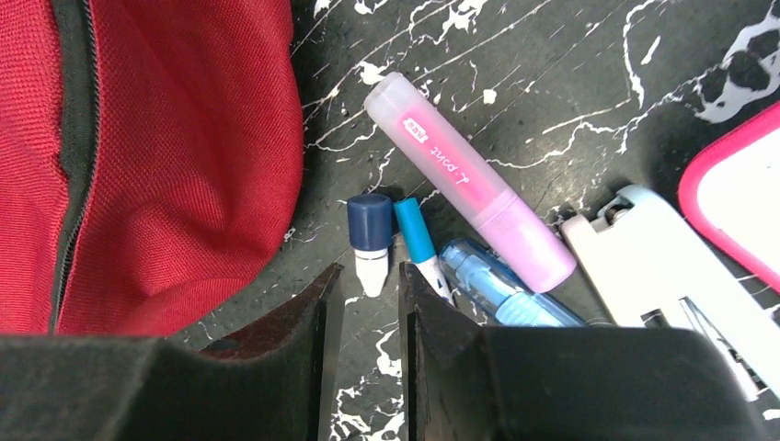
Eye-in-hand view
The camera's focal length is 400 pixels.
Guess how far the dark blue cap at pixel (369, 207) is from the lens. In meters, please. Close to 0.182 m.
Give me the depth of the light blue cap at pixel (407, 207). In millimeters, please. 189 mm or so.
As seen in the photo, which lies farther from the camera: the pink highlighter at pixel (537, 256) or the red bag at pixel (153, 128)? The pink highlighter sits farther back.
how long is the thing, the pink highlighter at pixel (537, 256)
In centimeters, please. Probably 11.7 cm.
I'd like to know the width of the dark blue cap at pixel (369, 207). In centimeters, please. Around 2.0 cm, I'd say.
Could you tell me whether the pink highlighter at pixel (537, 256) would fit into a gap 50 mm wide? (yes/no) Yes
